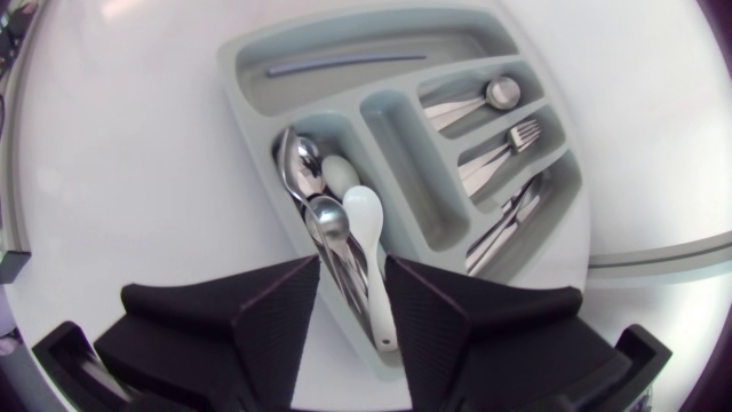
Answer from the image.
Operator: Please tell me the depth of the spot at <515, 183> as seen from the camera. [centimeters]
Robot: 24.1
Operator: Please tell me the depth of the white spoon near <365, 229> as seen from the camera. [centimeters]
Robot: 17.7
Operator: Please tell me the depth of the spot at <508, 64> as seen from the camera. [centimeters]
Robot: 24.6
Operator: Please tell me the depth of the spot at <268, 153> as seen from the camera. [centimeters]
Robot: 15.5
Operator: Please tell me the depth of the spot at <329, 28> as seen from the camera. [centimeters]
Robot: 19.2
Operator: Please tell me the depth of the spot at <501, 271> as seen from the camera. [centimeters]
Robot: 20.1
